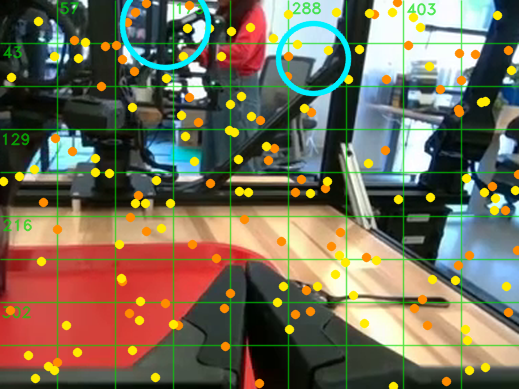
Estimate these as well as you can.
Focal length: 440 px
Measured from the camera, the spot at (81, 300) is 39.4 cm away.
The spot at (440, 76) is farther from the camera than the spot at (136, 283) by 365.7 cm.
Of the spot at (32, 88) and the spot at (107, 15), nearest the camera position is the spot at (32, 88).
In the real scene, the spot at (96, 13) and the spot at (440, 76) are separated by 407.3 cm, point to point.
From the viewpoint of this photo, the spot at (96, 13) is 51.9 cm away.
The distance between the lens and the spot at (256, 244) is 58.7 cm.
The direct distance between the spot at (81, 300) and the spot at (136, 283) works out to 6.1 cm.
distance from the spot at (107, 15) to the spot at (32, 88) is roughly 26.4 cm
